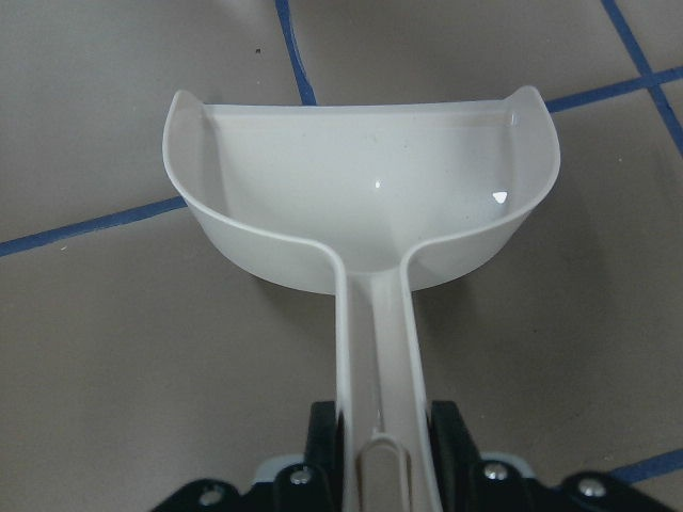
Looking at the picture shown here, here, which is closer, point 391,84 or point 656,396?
point 656,396

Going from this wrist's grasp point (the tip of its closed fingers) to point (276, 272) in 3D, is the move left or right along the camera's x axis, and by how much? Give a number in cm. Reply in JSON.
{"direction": "left", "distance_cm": 4.4}

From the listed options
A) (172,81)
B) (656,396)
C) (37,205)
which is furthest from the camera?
(172,81)

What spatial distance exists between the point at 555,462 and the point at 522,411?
0.03 m

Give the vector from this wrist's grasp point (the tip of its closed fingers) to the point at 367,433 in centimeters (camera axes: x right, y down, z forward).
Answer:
(-0.5, 0.1, 0.3)

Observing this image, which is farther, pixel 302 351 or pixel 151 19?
pixel 151 19

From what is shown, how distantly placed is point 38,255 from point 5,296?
0.108 ft

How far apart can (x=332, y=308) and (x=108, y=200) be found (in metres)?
0.17

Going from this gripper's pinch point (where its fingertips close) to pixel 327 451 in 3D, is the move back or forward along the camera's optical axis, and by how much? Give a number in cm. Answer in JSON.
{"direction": "back", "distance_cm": 3.4}

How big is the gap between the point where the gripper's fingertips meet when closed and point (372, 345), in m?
0.04

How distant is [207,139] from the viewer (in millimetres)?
303

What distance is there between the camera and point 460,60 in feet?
1.21

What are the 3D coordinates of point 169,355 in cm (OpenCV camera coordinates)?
(-11.0, 6.2, 31.2)

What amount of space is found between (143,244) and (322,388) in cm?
15.4

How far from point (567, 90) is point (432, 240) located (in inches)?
8.96

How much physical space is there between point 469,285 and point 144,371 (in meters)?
0.21

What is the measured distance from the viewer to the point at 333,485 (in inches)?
4.79

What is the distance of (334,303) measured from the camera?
0.32 m

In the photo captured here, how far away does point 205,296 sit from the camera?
322 millimetres

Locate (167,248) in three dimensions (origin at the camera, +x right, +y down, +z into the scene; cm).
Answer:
(-11.9, -0.7, 33.3)

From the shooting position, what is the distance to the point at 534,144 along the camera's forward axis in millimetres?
282

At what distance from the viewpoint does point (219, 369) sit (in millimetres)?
308

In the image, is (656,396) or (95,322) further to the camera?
(95,322)

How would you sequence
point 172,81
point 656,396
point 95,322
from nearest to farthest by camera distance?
point 656,396 < point 95,322 < point 172,81

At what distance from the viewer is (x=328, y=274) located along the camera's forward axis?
215 mm

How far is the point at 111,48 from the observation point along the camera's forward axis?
382mm

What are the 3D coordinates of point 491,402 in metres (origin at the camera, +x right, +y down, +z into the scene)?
(0.088, 0.087, 0.297)
